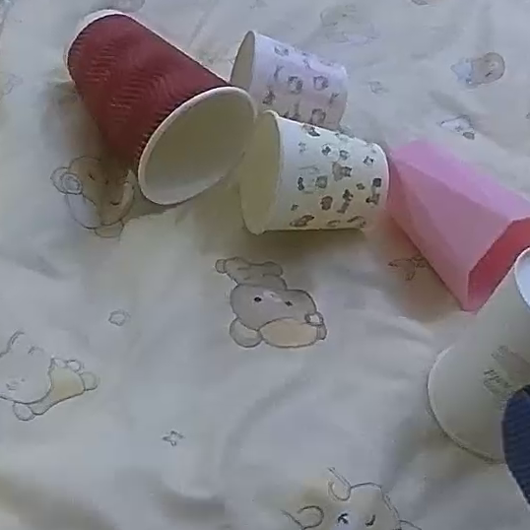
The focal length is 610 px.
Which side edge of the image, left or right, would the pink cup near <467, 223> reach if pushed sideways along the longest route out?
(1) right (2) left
(2) left
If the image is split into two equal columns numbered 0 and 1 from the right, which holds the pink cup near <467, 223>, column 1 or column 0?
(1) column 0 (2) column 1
(1) column 0
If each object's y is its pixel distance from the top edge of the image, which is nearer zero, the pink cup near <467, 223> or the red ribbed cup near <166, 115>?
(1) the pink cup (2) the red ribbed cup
(2) the red ribbed cup
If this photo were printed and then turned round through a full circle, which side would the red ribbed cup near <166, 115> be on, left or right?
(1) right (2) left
(2) left
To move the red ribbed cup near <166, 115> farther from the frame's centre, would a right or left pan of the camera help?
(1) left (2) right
(2) right
